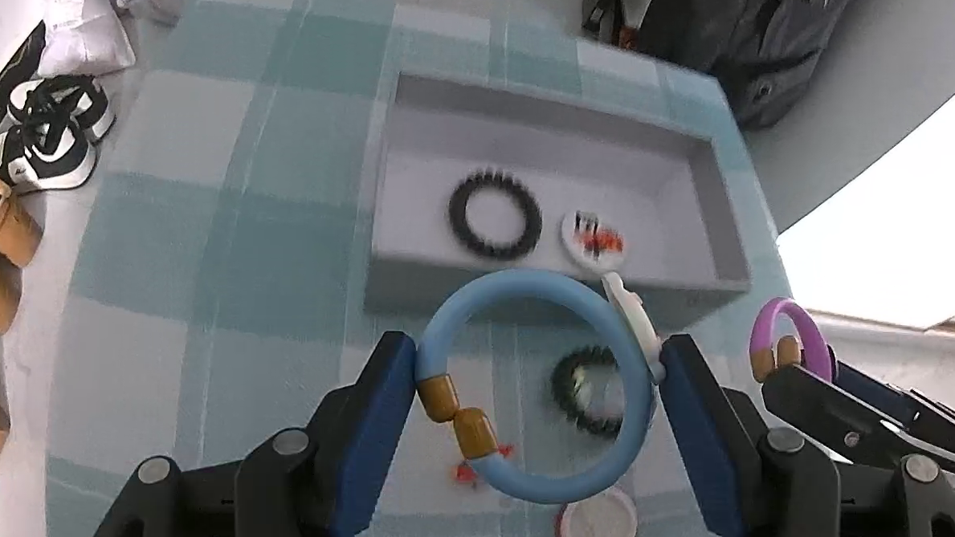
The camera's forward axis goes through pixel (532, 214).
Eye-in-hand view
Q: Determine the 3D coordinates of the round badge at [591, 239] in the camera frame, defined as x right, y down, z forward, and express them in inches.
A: (1.2, 0.3, 11.0)
